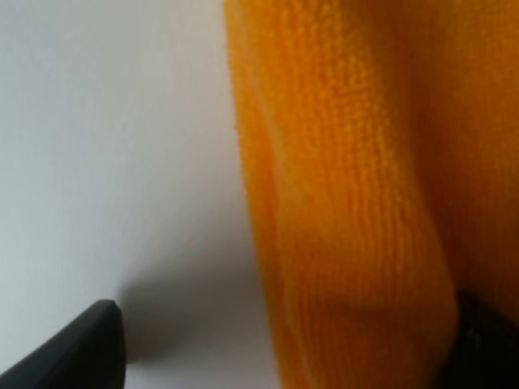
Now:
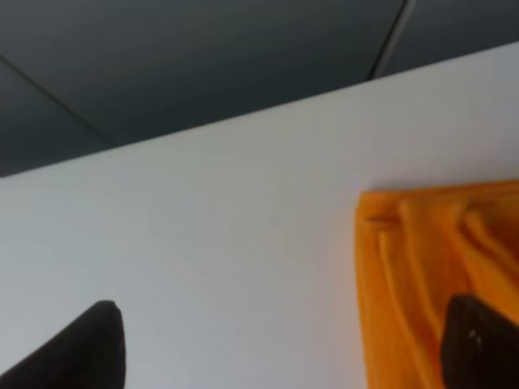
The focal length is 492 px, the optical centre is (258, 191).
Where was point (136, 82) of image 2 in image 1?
out of view
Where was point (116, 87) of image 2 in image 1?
out of view
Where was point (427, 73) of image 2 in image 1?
out of view
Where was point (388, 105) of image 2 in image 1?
out of view
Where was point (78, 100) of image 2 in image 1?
out of view
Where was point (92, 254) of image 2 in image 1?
out of view
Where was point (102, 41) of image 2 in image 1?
out of view
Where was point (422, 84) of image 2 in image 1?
out of view
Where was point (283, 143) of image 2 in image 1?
out of view
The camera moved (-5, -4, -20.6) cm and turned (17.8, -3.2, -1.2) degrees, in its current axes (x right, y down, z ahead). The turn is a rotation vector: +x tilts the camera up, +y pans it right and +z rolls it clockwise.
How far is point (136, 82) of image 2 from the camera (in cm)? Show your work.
Same point in image 1: out of view, so can't triangulate
Depth: about 48.4 cm
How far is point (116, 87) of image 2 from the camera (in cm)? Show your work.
Same point in image 1: out of view, so can't triangulate
Depth: about 48.6 cm
